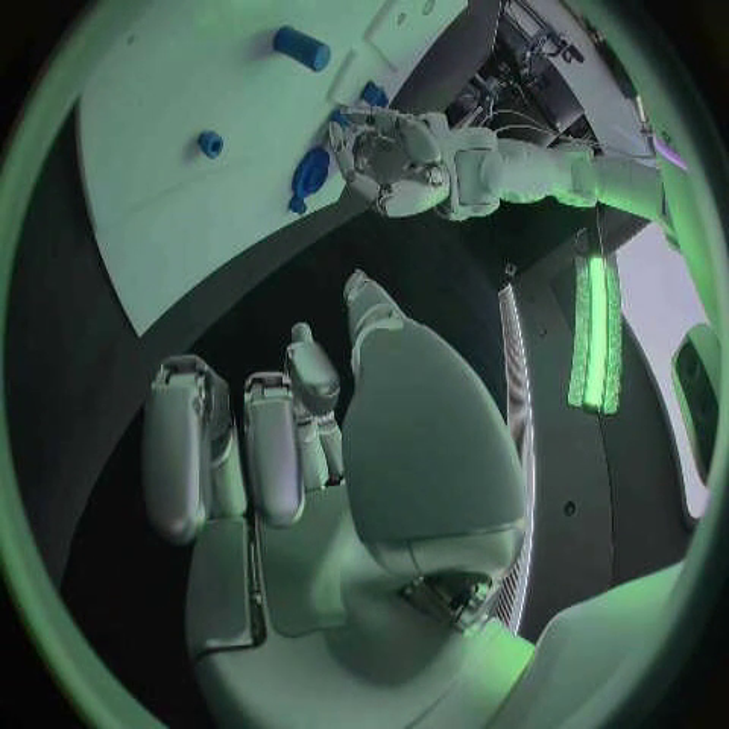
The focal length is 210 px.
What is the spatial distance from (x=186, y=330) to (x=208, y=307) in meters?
0.041

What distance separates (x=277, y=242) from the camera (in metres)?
0.288

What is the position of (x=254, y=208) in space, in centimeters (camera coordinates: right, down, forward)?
(-11.4, -13.3, 18.1)

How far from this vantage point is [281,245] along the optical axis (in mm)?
307

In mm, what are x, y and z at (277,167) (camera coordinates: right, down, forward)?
(-85, -160, 164)

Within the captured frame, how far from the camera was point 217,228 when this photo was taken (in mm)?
151

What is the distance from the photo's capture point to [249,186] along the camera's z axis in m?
0.151

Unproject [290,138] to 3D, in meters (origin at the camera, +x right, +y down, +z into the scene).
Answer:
(-0.068, -0.175, 0.148)

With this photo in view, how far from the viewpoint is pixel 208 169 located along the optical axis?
101 mm

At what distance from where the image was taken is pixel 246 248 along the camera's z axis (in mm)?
213

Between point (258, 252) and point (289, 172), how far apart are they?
0.111m

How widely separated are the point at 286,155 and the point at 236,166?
0.062 metres

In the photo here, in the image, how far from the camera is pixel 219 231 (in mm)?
156

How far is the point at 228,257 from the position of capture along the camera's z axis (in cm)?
19.4

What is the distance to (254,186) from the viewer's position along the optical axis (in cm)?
15.7
